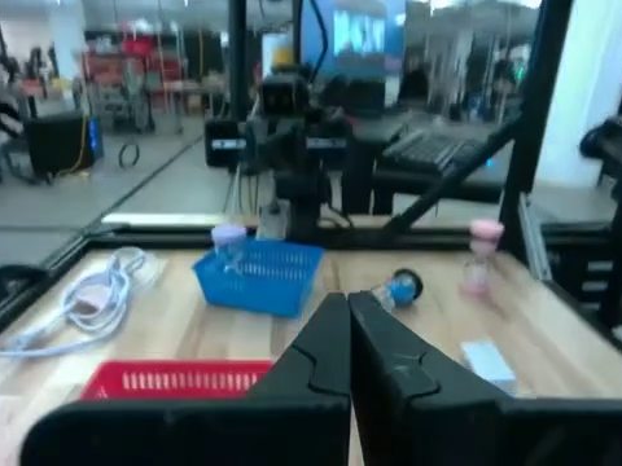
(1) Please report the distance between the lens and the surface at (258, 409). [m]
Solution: about 0.035 m
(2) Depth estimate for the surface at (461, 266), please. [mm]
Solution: about 683 mm
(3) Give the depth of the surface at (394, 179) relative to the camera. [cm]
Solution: about 99.7 cm
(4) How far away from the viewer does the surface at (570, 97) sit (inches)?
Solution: about 146.1 in
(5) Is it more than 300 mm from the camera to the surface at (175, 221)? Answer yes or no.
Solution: yes
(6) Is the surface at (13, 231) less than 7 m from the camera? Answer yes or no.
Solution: yes
